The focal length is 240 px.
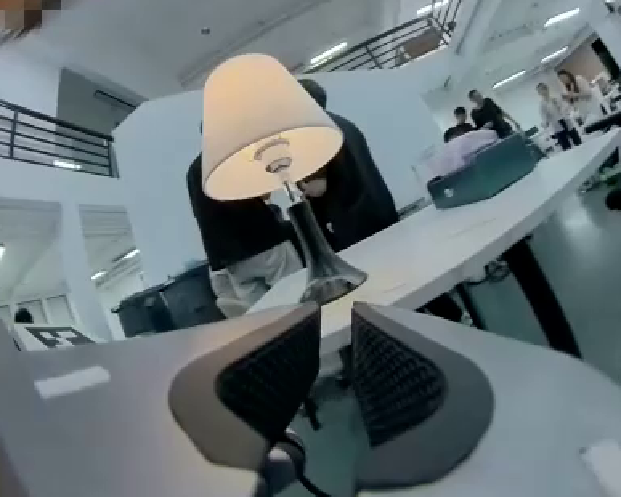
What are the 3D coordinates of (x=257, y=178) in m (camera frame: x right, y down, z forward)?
(-0.092, -0.115, 0.398)

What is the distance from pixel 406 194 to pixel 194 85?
6497mm

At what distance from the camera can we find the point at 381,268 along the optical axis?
0.343 meters

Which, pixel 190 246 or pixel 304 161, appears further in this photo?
pixel 190 246

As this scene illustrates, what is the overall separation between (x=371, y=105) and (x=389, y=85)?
30.3cm

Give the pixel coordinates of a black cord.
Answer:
(323, 494)

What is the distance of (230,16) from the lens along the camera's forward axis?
365.6cm

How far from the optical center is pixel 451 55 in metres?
2.922

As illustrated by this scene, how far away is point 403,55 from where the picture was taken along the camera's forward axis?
10.634 feet

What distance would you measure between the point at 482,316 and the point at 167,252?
2.981m

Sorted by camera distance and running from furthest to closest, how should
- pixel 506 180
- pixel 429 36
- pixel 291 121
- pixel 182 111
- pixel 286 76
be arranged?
pixel 429 36
pixel 182 111
pixel 506 180
pixel 286 76
pixel 291 121

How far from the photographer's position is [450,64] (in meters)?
3.125

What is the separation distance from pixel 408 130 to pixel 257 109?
213.7 cm

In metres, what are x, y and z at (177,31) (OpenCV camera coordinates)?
(-3.067, -4.392, 3.565)

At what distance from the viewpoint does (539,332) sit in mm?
825

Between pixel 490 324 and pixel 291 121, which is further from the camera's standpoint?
pixel 490 324

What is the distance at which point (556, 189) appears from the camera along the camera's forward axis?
18.5 cm

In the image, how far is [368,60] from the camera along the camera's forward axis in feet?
11.309
